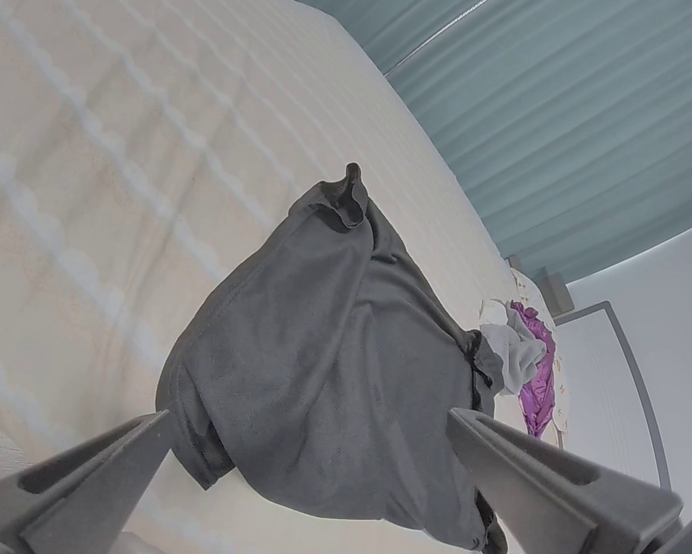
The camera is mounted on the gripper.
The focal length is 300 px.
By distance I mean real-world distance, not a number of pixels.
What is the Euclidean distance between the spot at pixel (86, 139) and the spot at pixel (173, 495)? 24.0 cm
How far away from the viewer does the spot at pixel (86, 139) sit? 15.2 cm
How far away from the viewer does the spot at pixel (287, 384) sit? 19.9 cm
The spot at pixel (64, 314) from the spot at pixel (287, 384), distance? 14.6 cm
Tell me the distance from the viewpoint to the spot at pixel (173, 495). 12.9 cm
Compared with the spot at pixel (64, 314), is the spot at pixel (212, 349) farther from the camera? Yes
